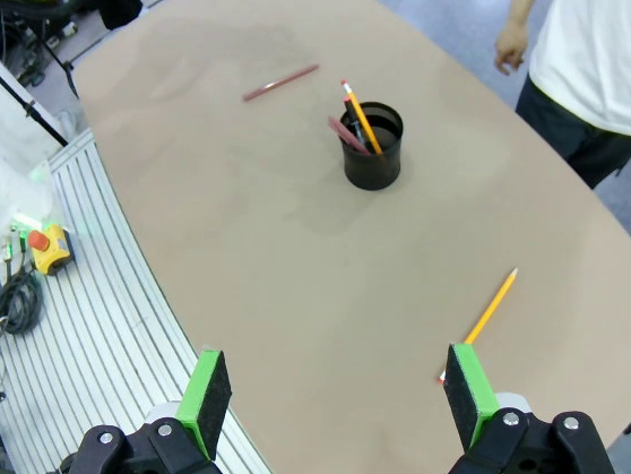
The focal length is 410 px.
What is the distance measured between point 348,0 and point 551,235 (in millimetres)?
581

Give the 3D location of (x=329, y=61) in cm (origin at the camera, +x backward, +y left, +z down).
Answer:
(-67.4, -2.3, -30.6)

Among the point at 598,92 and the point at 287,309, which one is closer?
the point at 287,309

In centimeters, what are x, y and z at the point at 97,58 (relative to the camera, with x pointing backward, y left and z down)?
(-79.0, 50.1, -40.8)

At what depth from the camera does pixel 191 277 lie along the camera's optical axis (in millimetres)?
576

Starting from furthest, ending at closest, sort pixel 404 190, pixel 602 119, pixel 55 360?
1. pixel 55 360
2. pixel 602 119
3. pixel 404 190

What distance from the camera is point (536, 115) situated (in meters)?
0.757

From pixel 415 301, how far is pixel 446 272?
0.057m

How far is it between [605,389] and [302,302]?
1.441ft

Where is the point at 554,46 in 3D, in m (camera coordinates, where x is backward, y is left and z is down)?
(-0.604, -0.432, -0.349)

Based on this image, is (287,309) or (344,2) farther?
(344,2)

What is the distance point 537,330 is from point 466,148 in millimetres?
284

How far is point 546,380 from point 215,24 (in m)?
0.862

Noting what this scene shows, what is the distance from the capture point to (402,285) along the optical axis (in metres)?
0.528

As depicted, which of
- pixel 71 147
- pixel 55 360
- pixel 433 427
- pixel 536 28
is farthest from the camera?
pixel 536 28

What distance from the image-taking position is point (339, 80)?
0.656 m

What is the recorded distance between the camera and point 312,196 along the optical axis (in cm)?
59.0

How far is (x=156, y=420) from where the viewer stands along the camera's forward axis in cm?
11.2

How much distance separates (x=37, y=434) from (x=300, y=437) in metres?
0.611

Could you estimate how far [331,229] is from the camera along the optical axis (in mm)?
569

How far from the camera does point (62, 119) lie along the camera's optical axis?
1.895m

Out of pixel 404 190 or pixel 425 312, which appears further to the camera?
pixel 404 190

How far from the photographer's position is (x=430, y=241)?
0.541 metres
